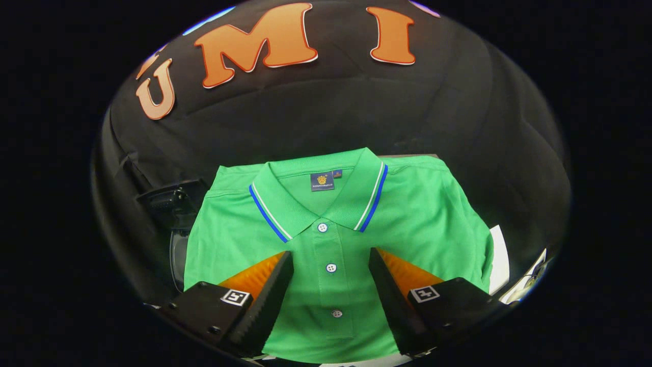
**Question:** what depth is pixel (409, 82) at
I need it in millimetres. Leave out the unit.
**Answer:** 426

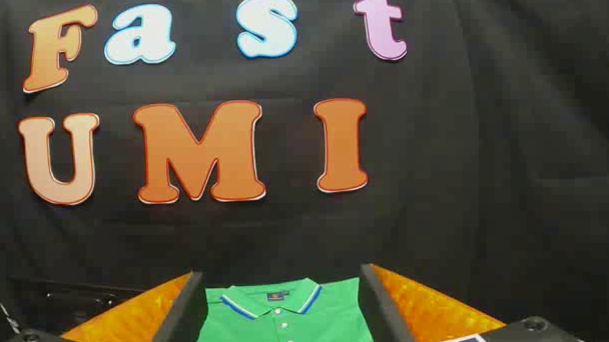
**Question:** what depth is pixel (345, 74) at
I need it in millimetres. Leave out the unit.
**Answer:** 1004

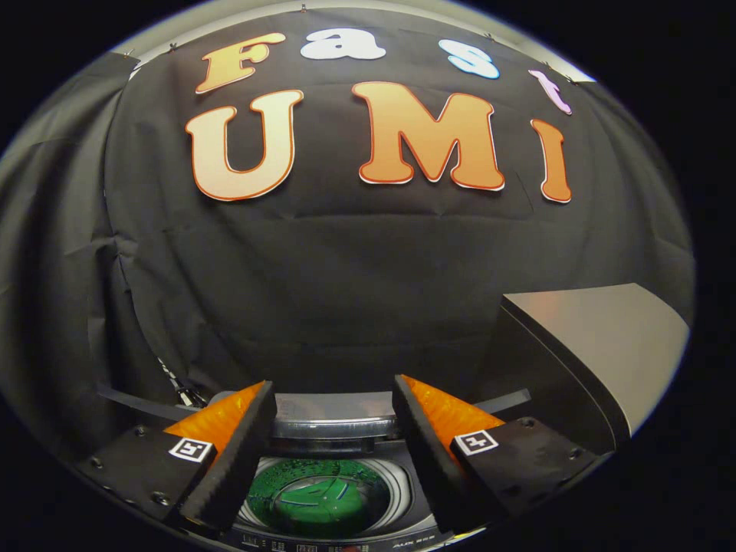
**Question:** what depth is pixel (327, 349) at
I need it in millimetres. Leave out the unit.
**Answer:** 647

